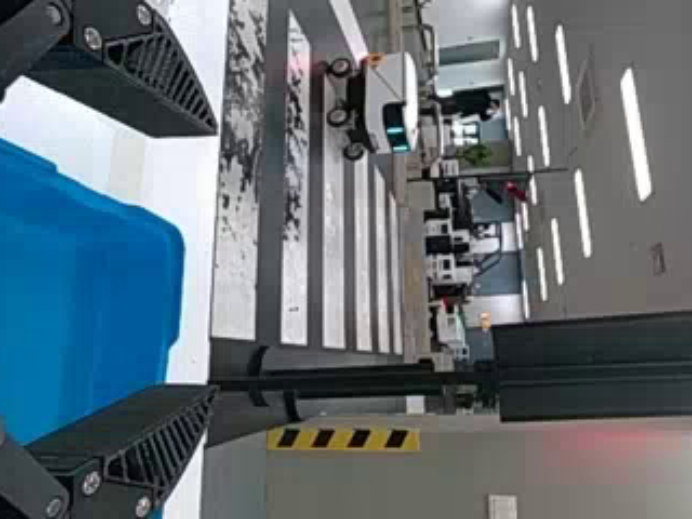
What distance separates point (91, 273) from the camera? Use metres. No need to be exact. 0.51
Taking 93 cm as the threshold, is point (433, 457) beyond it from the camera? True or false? true
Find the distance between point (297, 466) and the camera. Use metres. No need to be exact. 2.41
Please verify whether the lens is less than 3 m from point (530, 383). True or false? true
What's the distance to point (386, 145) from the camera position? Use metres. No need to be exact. 4.10
